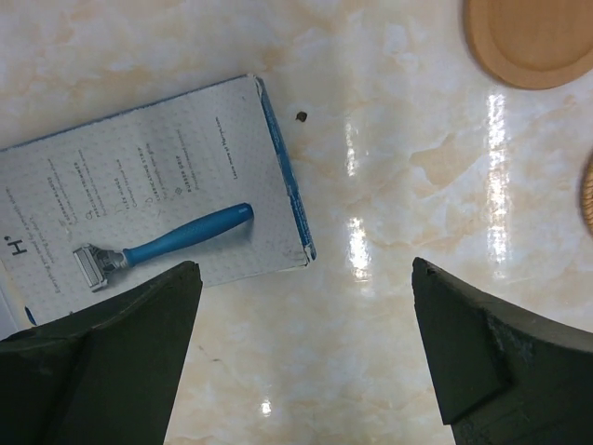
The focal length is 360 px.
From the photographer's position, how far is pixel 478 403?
0.089 metres

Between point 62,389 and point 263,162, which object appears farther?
point 263,162

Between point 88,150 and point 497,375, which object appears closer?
point 497,375

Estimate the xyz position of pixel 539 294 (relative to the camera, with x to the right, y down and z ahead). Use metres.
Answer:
(0.170, 0.050, 0.249)

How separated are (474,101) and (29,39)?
0.901ft

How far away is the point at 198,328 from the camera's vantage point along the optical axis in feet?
0.898

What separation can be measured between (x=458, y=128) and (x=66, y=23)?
0.811 ft

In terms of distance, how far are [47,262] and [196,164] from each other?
119 millimetres

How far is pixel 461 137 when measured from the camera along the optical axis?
22.4 cm

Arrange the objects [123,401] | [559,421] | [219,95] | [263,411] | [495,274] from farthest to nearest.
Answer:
[263,411], [495,274], [219,95], [123,401], [559,421]

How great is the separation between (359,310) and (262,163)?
0.130 meters

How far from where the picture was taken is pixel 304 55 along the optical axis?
21.6 centimetres

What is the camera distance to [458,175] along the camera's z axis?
0.755 ft

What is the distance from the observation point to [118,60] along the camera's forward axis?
224 mm

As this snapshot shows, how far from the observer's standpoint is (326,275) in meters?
0.255

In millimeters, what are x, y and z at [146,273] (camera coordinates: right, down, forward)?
(-94, 32, 228)

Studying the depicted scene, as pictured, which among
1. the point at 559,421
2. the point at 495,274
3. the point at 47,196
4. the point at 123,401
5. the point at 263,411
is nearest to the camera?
the point at 559,421

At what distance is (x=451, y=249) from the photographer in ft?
0.800

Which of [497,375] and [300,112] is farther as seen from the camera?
[300,112]

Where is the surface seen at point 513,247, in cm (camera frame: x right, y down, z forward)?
(14.6, 1.7, 24.1)

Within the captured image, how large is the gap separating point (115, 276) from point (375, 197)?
173 mm

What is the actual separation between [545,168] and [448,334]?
0.575 feet

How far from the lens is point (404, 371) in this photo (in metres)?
0.273
